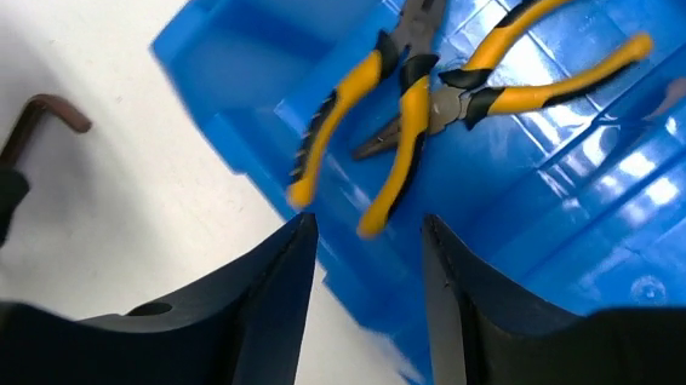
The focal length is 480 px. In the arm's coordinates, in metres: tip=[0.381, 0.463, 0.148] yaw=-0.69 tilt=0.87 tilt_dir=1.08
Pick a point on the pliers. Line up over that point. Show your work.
Pliers: pixel (410, 41)
Where the gripper would land: (427, 194)
Gap right in the image ≈ -0.004 m
Gap up in the image ≈ 0.079 m
Image right, in the arm's axes = (cos(yaw), sin(yaw)) = (cos(-0.69), sin(-0.69)) = (0.771, -0.637)
Image up, in the arm's axes = (-sin(yaw), cos(yaw)) = (0.637, 0.771)
Move = gap right * image right + gap up * image up = -0.004 * (0.771, -0.637) + 0.079 * (0.637, 0.771) = (0.047, 0.063) m
Target = tip + move = (0.381, 0.463) + (0.047, 0.063) = (0.428, 0.526) m
Length of the move = sqrt(0.047^2 + 0.063^2) = 0.079 m
Lined up to begin with (within 0.02 m)? 0.079 >= 0.02, so no
